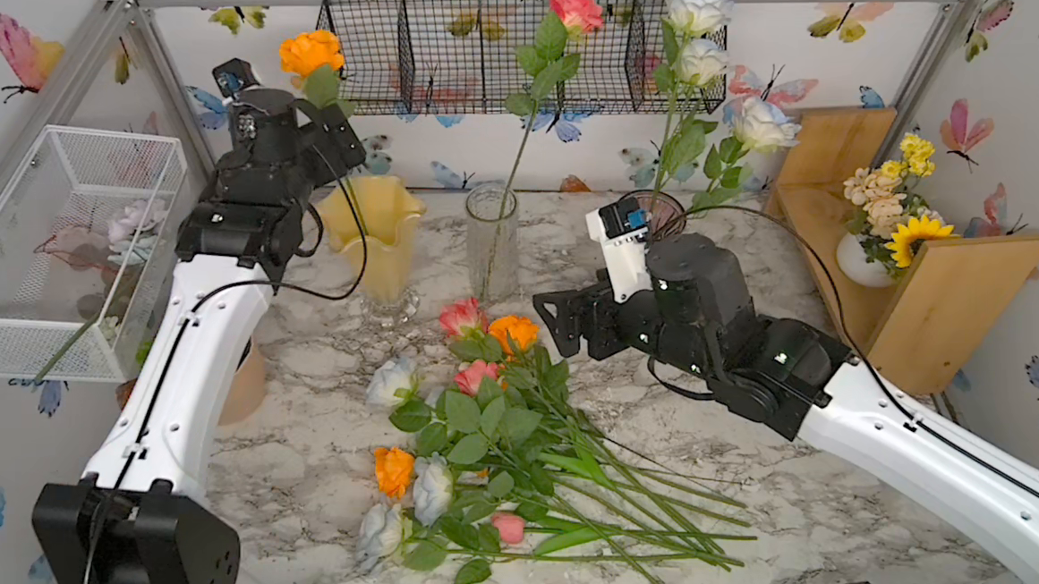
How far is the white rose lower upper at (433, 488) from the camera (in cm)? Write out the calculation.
True span: about 8.8 cm
Edges: (433, 451), (433, 525)
Span in the image = 525 - 451 = 74 px
Focal length: about 670 px
Distance from the camera = focal length * true span / span in the image = 670 * 8.8 / 74 = 79.7 cm
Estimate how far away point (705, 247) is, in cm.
54.3
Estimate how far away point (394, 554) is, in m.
0.81
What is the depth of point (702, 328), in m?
0.55
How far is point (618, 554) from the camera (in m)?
0.83
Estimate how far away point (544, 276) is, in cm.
111.4
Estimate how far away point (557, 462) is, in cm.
89.2
